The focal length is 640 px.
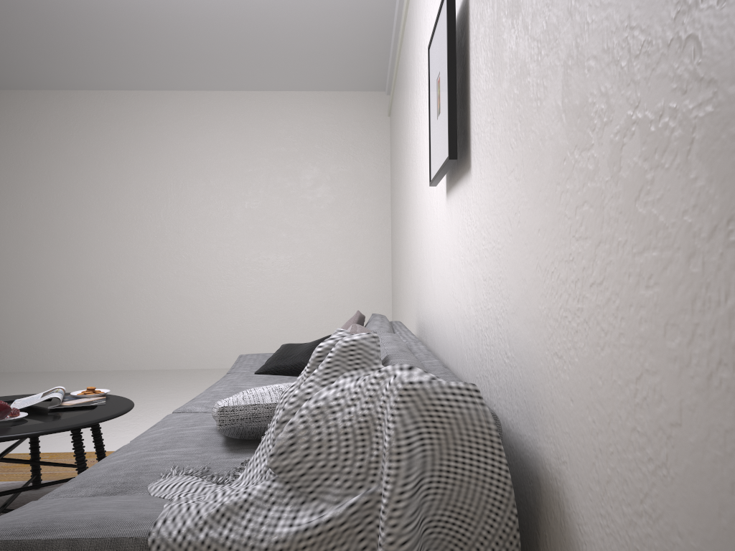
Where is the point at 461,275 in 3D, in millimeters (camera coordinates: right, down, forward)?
(241, -1, 2243)

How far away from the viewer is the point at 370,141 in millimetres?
7447

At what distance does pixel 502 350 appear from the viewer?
1.60 metres

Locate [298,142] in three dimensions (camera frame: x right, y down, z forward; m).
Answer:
(-1.10, -1.56, 7.41)

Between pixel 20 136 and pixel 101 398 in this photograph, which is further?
pixel 20 136

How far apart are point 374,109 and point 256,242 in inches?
81.9

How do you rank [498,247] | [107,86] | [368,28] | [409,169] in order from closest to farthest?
[498,247] < [409,169] < [368,28] < [107,86]

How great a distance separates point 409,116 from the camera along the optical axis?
4514 mm

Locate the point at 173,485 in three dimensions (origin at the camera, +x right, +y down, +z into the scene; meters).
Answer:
(-0.53, 0.50, 1.53)

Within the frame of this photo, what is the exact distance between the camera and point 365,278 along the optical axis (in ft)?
24.4

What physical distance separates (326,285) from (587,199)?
21.4ft

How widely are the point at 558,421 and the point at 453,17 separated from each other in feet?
4.66

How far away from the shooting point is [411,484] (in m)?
1.14

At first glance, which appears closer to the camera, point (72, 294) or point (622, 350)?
point (622, 350)

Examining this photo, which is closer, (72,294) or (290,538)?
(290,538)

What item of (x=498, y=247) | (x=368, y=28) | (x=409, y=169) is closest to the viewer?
(x=498, y=247)

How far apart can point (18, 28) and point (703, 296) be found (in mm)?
6427

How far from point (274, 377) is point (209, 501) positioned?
82.6 inches

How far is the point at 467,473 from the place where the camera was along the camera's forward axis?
47.2 inches

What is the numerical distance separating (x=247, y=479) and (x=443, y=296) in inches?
53.8

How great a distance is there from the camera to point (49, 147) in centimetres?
727

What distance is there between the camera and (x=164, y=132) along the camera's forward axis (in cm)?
733

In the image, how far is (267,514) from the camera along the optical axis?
3.95 feet
